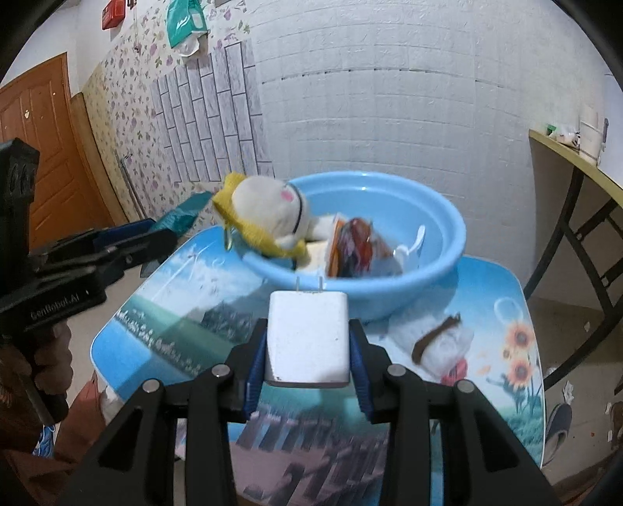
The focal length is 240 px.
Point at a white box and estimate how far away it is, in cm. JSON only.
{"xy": [308, 352], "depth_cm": 9.9}
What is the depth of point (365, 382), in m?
0.07
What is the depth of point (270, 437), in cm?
16.0
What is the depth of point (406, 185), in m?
0.30
